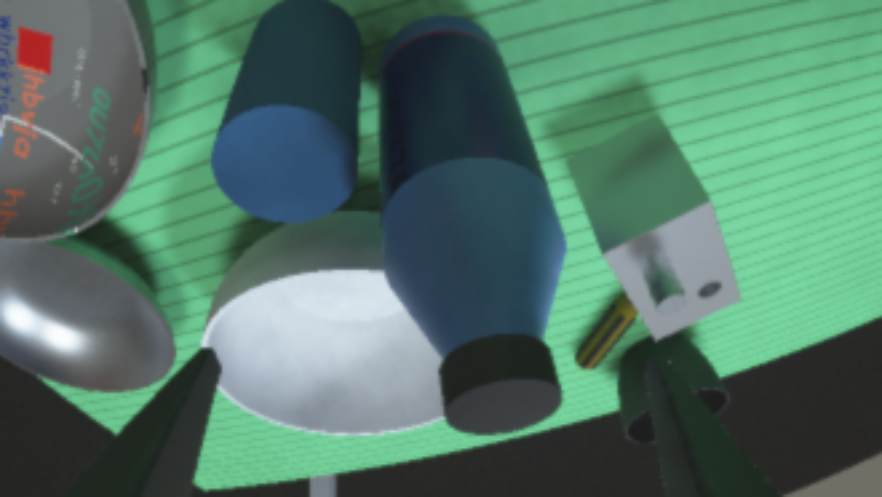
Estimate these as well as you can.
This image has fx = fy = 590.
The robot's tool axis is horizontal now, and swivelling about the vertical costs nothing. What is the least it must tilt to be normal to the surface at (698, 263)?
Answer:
Approx. 90°
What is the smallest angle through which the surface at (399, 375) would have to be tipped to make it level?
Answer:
Approx. 67°
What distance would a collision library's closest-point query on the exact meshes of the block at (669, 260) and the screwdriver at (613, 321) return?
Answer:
Approx. 0.010 m
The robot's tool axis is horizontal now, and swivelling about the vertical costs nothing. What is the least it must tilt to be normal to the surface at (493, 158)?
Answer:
Approx. 0°
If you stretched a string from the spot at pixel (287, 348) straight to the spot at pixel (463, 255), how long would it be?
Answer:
Approx. 0.233 m
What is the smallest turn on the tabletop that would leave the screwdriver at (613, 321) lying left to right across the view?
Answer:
Approx. 74°
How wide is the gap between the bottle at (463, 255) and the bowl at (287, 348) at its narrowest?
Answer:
Approx. 0.029 m
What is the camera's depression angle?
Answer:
Approx. 42°
